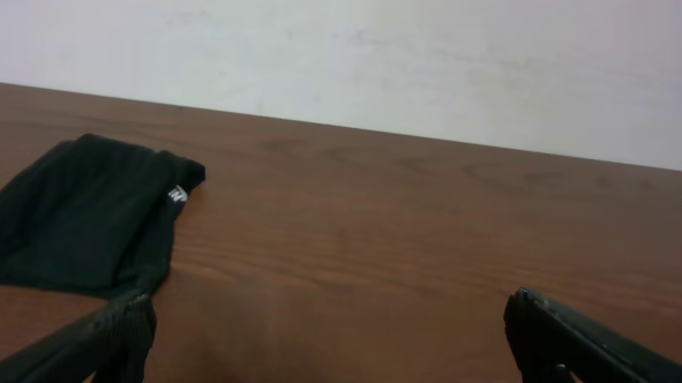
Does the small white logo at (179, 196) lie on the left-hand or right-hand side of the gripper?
Left.
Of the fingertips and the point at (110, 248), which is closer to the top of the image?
The point at (110, 248).
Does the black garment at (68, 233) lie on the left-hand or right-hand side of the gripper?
Left.
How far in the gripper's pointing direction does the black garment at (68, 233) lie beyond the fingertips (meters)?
0.177 meters.
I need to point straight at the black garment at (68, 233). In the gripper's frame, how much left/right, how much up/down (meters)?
Left 0.213 meters / down 0.101 meters.
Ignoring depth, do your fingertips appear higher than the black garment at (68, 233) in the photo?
No.
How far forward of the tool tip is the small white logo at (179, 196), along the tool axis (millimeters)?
259 millimeters.
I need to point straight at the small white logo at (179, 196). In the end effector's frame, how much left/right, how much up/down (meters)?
Left 0.155 meters / down 0.113 meters.
